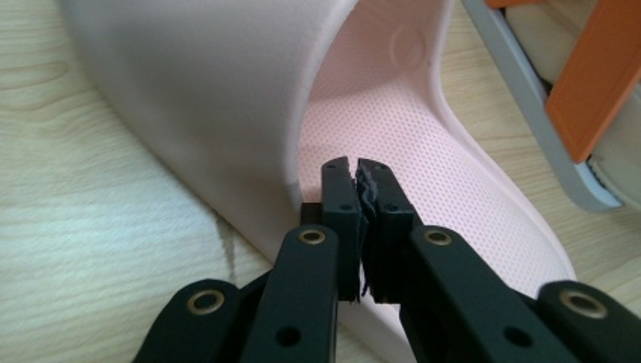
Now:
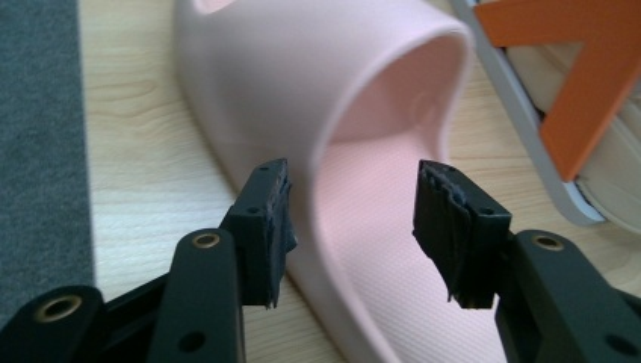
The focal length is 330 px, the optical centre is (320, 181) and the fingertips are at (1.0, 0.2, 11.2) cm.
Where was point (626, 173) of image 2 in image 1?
out of view
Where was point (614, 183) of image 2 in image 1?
[634, 163]
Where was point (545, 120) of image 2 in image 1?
[551, 92]
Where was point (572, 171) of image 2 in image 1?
[585, 151]
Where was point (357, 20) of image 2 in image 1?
out of view
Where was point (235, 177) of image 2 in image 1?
[187, 178]
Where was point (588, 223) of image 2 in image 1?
[602, 208]
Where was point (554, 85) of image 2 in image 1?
[561, 48]
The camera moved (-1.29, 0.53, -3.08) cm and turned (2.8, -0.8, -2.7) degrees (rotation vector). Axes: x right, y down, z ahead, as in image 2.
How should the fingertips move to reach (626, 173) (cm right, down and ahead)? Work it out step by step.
Same point in image 1: out of view, so can't triangulate
Estimated depth ≈ 19.2 cm
Right of the camera ≈ 18.0 cm
Down from the camera ≈ -0.5 cm
From the fingertips = (right, down, depth) − fingertips = (18.0, -0.5, 19.2) − (1.0, 0.2, 11.2) = (17.0, -0.7, 8.0) cm
Between the fingers? no
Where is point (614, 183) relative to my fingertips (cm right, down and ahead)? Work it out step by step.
Same point in image 1: (634, 163)
Lens distortion: small
With the camera's turn undone = (634, 163) rotated by (-2.8, 0.8, 2.7) degrees = (643, 194)
Shift in x = 643 − 614 = 29 px
Pixels from centre = 643 − 320 = 323 px
Depth = (focal length × move right − pixels from centre × move ahead) / shift = (330 × (-1.29) − 323 × (-3.08)) / 29 = (-425.7 − (-994.84)) / 29 = 569.14 / 29 = 19.6 cm
Right of the camera ≈ 17.7 cm
Down from the camera ≈ 0.1 cm
From the fingertips = (right, down, depth) − fingertips = (17.7, 0.1, 19.6) − (1.0, 0.2, 11.2) = (16.7, -0.1, 8.4) cm
Between the fingers? no
